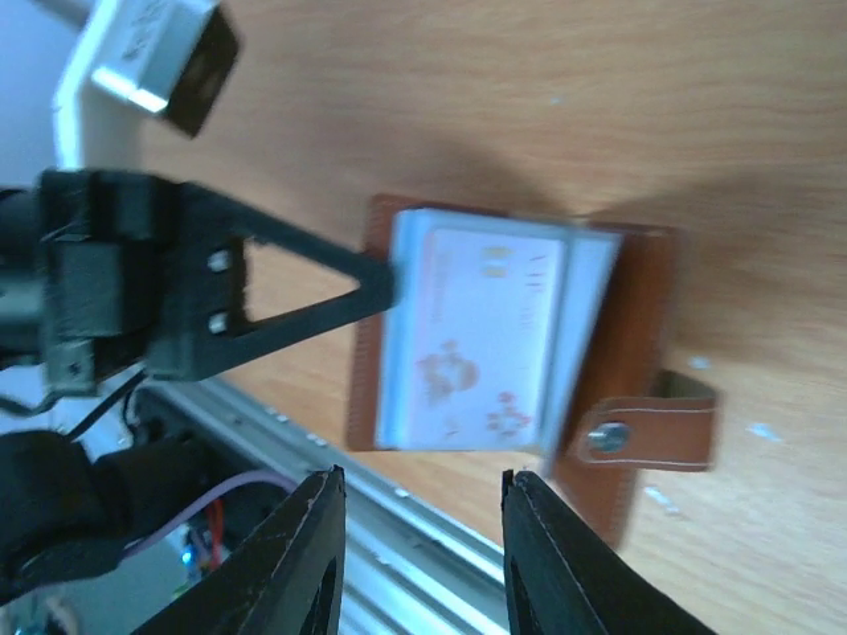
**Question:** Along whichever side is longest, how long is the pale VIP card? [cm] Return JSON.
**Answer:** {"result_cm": 8.7}

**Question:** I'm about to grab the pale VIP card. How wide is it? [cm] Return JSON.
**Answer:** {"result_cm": 5.9}

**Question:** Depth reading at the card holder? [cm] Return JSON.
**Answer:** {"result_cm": 14.5}

